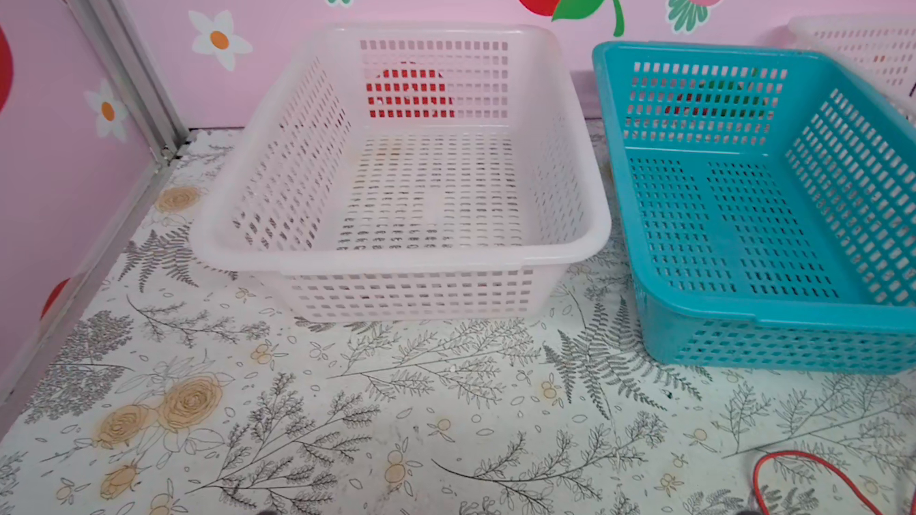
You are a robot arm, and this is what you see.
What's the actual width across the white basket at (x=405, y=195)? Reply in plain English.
I'd say 26.4 cm.
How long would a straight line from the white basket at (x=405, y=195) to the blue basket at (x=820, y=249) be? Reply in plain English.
I'd say 40.7 cm.
